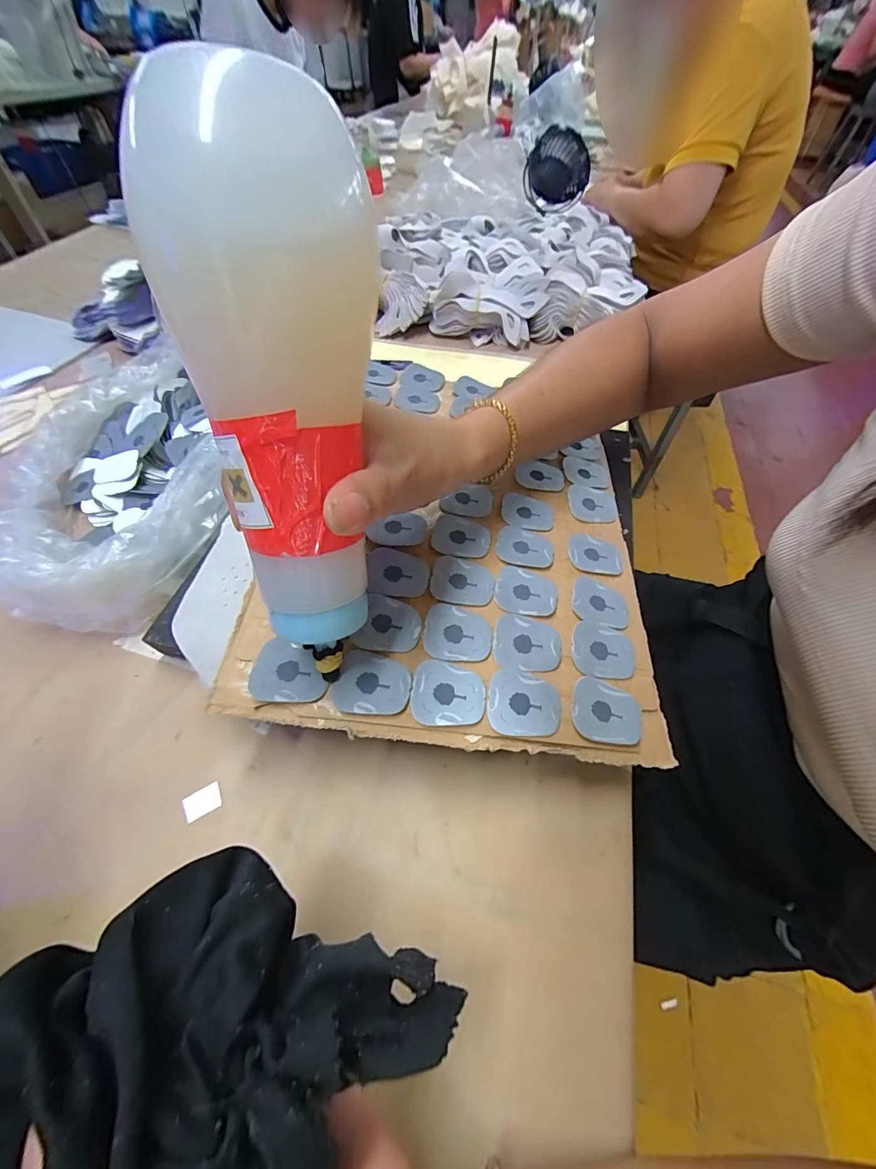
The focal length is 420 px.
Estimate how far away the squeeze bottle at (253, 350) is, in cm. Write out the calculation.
Endpoints: (148, 52), (337, 676)
Physical size ≈ 24.5 cm
Size in the image = √((337 - 148)² + (676 - 52)²) = 652 px
Depth = focal length × physical size / size in the image = 420 × 24.5 / 652 = 15.8 cm
